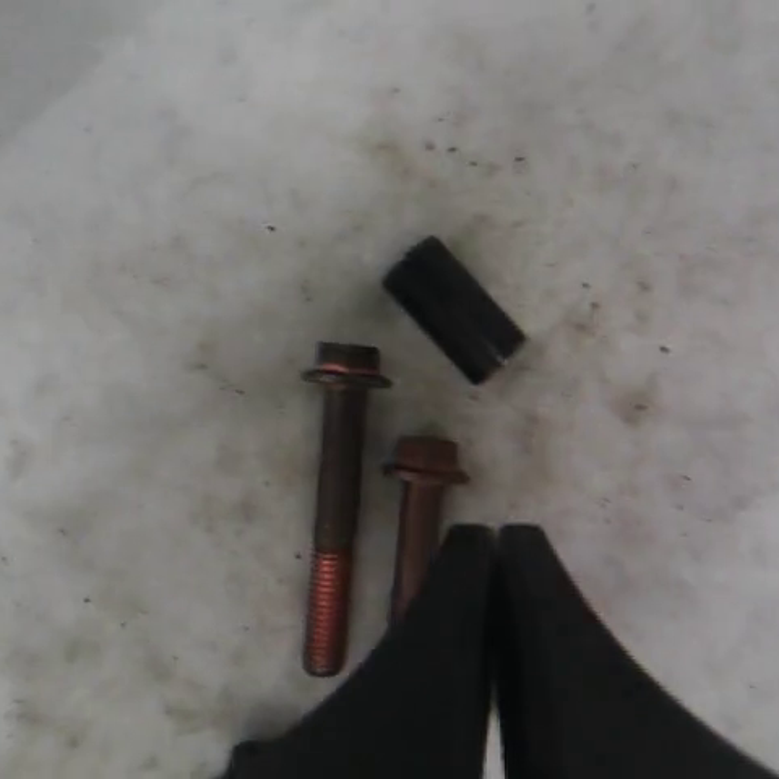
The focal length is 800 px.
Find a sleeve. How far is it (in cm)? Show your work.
Pixel: (455, 310)
Edge pixels: (403, 254), (503, 364)
Size in pixels = √((503 − 403)² + (364 − 254)²) = 149 px
Real size ≈ 3.5 cm
Distance = focal length × real size / size in pixels = 800 × 3.5 / 149 = 18.8 cm
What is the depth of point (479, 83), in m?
0.21
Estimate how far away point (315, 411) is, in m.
0.19
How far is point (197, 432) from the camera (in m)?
0.19
